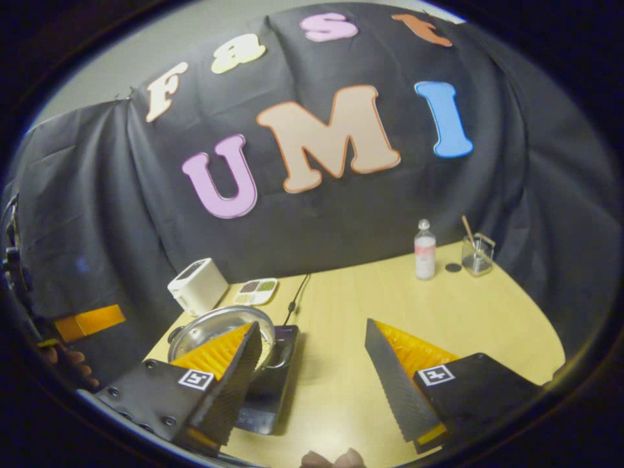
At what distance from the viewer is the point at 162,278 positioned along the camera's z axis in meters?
0.684

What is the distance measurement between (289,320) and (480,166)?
0.798m

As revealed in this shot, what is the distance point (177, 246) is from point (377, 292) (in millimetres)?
760

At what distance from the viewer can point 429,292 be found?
470mm

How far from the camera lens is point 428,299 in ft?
1.480

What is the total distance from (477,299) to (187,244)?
3.177ft

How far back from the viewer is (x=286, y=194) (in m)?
0.618

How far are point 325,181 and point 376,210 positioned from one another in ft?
0.597

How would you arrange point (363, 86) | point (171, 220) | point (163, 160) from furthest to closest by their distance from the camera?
point (171, 220), point (163, 160), point (363, 86)

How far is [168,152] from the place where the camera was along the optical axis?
0.563m

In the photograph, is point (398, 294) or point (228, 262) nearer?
point (398, 294)

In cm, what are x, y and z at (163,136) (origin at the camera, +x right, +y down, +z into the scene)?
(-53.2, -40.1, 52.8)

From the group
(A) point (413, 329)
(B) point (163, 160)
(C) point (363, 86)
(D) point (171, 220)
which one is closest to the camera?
(A) point (413, 329)

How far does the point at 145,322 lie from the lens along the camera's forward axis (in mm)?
621

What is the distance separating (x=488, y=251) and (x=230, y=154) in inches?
32.65

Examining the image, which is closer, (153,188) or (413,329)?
(413,329)

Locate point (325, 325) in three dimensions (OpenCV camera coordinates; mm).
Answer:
(35, 261, 474)

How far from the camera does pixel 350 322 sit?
464 mm

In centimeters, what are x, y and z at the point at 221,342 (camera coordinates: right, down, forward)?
(-5.6, 7.6, 10.4)

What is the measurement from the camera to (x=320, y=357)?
0.377 m

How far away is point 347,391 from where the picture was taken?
0.890 feet

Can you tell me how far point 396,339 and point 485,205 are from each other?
72.0 centimetres

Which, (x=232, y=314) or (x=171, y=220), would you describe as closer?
(x=232, y=314)
